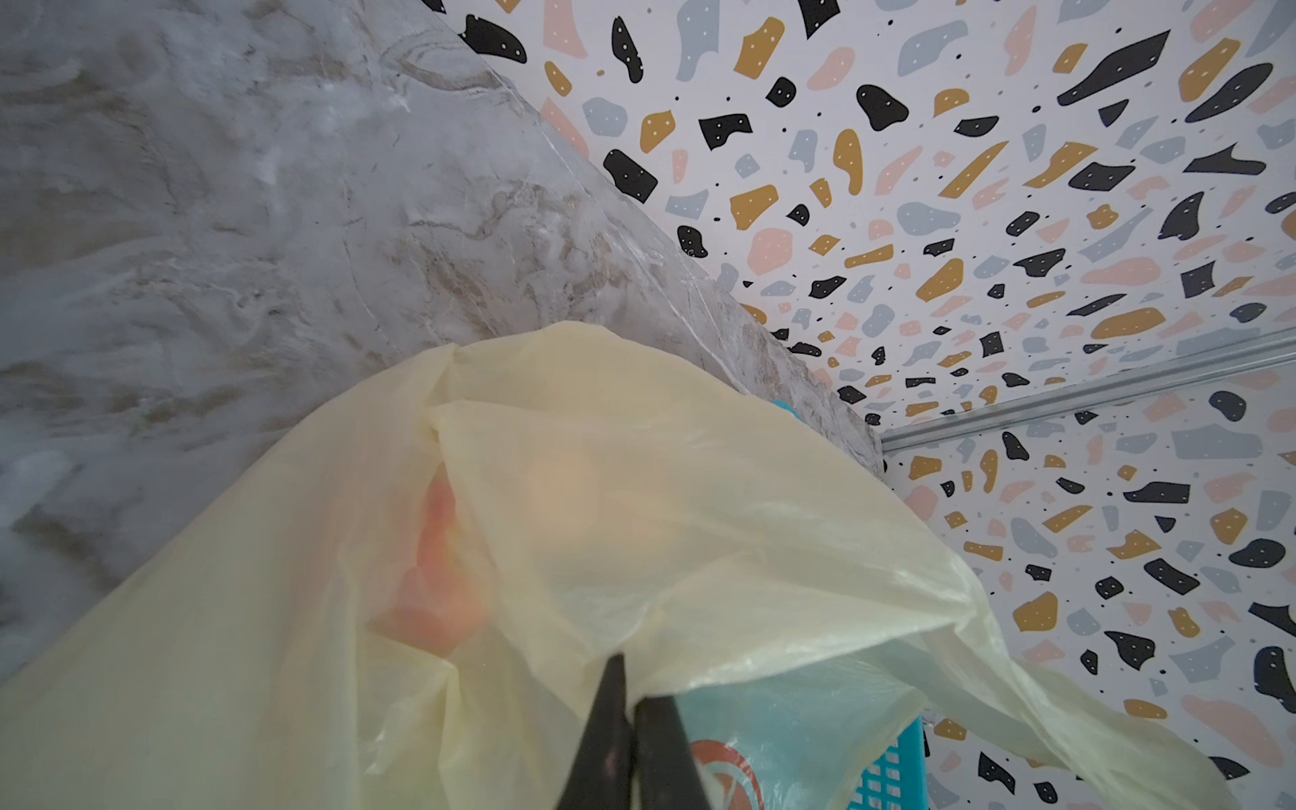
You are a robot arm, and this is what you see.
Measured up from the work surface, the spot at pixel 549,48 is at 31 millimeters.
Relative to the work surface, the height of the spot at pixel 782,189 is 103 millimeters.
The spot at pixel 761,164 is 102 millimeters above the work surface.
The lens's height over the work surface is 256 millimeters.
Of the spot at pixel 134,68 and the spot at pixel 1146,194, the spot at pixel 1146,194 is higher.
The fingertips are 180 millimeters off the work surface.
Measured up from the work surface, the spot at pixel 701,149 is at 69 millimeters.
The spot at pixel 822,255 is 95 millimeters above the work surface.
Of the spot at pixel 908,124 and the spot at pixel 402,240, the spot at pixel 402,240 is lower.
